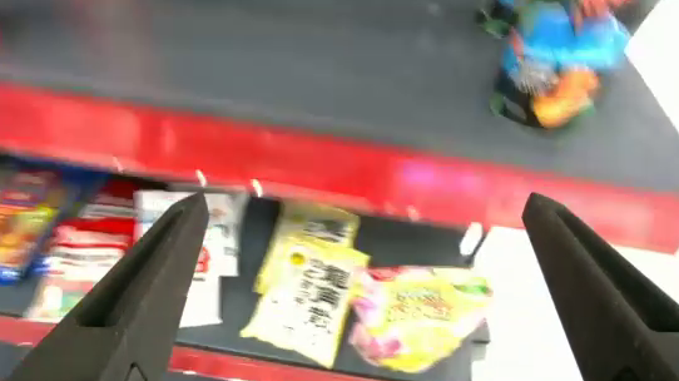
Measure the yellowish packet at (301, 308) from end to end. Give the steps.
True span ≈ 18.0 cm
Edges: (287, 348), (326, 242)
Apparent span = √((326 − 287)² + (348 − 242)²) = 113 px
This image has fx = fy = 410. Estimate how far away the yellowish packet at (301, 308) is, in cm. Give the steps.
Depth = focal length × true span / apparent span = 410 × 18.0 / 113 = 65.3 cm
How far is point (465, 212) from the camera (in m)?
0.257
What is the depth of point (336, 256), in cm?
66.9
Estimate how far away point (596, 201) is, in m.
0.246
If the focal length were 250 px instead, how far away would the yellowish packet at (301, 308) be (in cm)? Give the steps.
Depth = focal length × true span / apparent span = 250 × 18.0 / 113 = 39.8 cm
